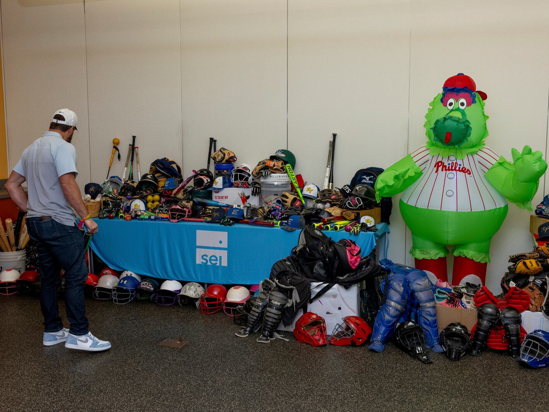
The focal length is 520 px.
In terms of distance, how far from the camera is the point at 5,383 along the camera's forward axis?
10.2 ft

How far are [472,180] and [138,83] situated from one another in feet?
12.0

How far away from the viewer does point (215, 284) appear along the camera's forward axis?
4581 mm

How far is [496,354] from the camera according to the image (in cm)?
349

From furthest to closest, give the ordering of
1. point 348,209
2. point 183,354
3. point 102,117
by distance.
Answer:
point 102,117 > point 348,209 > point 183,354

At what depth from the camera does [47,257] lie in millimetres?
3452

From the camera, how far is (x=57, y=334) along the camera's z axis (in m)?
3.68

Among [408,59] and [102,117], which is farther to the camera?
[102,117]

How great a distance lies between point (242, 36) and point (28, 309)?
3.31m

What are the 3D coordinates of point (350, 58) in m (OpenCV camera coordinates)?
(0.73, -1.41, 5.02)

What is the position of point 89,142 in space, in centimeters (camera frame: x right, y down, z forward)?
(-214, -73, 600)

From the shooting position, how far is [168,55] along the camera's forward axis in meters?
5.62

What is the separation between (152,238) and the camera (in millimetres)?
4821

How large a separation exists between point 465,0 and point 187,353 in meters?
3.78

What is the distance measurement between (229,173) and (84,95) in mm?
2158

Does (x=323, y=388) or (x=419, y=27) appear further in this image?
(x=419, y=27)

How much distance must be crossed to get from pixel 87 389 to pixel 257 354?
3.59ft

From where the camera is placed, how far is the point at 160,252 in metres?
4.81

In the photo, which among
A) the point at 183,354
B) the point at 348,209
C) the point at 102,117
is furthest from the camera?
the point at 102,117

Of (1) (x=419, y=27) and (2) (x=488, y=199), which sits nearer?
(2) (x=488, y=199)

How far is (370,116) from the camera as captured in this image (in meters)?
5.01

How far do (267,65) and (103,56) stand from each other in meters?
1.96

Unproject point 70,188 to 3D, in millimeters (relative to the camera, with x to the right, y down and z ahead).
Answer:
(-1292, -110, 3276)
